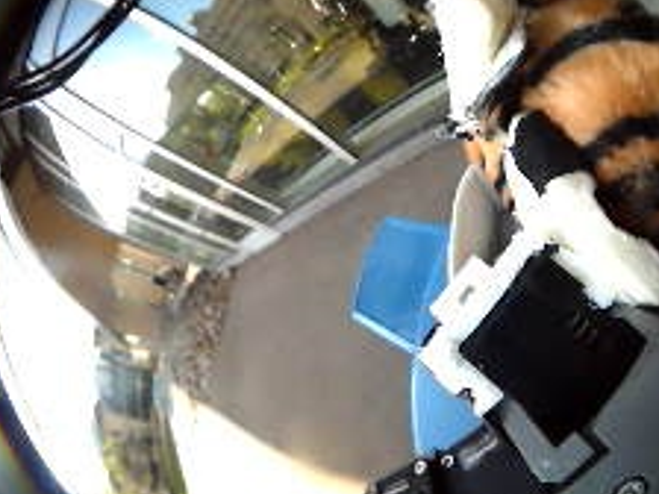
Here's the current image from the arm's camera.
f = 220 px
Does point [283, 260] lie beyond 400 cm of the camera?
no
How far is point [283, 354] from where the picture was taken?
205 cm
how far is point [283, 260] from point [233, 319] in real life
160 cm
How far apart, point to point, are point [410, 213] and point [260, 419]?
256 cm
Is it point [233, 319] or point [410, 213] that's farther from the camera?
point [233, 319]
In this picture, how far from the camera is point [275, 239]?
298 cm
